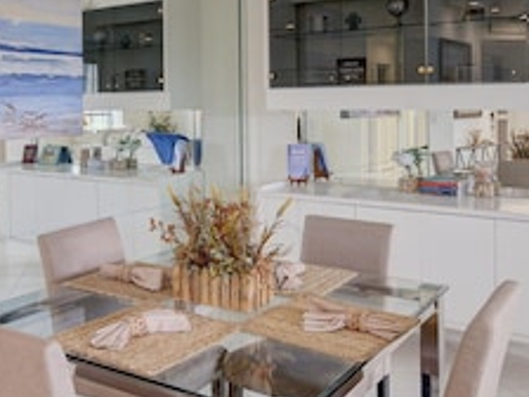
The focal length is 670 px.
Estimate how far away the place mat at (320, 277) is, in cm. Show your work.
Edge pixels: (294, 267), (356, 275)
Real span ~ 23.1 cm
Apparent span = sqrt((356 - 294)**2 + (275 - 267)**2) = 63 px
Depth = focal length * real span / apparent span = 670 * 23.1 / 63 = 245.7 cm
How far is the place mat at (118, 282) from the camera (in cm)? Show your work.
Edge pixels: (66, 281), (168, 285)
Real span ~ 36.5 cm
Apparent span = sqrt((168 - 66)**2 + (285 - 281)**2) = 102 px
Depth = focal length * real span / apparent span = 670 * 36.5 / 102 = 239.8 cm
